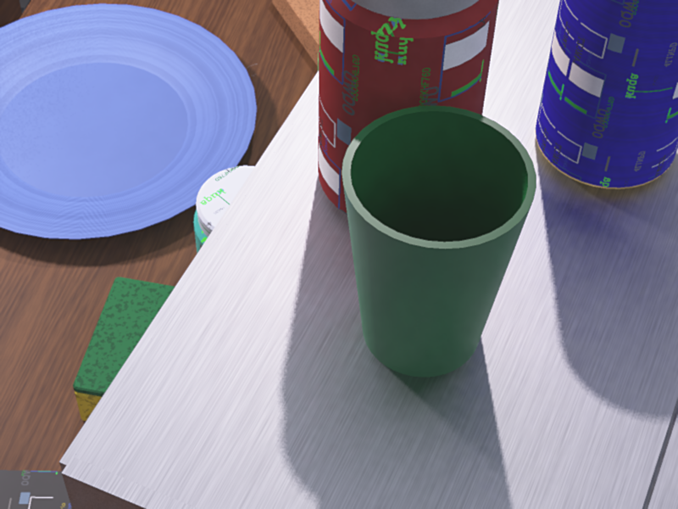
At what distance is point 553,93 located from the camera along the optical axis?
1.858 feet

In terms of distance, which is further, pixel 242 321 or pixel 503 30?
pixel 503 30

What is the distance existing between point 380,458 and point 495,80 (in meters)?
0.222

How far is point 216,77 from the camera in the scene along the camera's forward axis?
1.042m

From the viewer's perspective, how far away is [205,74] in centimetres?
104.7

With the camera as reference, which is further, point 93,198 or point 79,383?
point 93,198

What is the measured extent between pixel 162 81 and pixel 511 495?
2.119 feet

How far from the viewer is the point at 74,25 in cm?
107.6

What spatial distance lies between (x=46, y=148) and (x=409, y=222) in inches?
21.61

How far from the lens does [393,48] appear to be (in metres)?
0.482

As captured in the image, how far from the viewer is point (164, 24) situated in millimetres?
1076

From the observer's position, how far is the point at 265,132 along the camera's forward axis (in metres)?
1.023

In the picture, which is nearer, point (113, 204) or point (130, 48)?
point (113, 204)

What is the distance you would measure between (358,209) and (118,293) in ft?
1.463

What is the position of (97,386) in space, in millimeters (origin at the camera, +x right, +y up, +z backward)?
(-154, -84, -819)

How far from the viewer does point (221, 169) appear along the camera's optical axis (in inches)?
38.25

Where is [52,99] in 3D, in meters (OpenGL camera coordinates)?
(-0.231, 0.125, -1.036)
